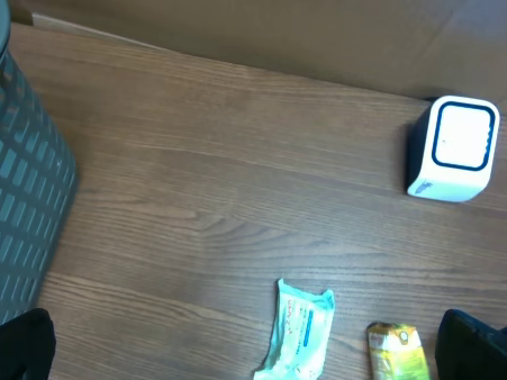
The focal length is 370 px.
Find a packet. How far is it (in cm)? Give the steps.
Pixel: (290, 370)
Edge pixels: (274, 331), (326, 344)
Size in pixels = sqrt((326 - 274)^2 + (344 - 331)^2) = 54 px
Physical size: about 6.5 cm
Distance = focal length * physical size / size in pixels = 370 * 6.5 / 54 = 44.5 cm
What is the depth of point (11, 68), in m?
0.316
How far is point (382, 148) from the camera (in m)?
0.546
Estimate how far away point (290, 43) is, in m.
0.542
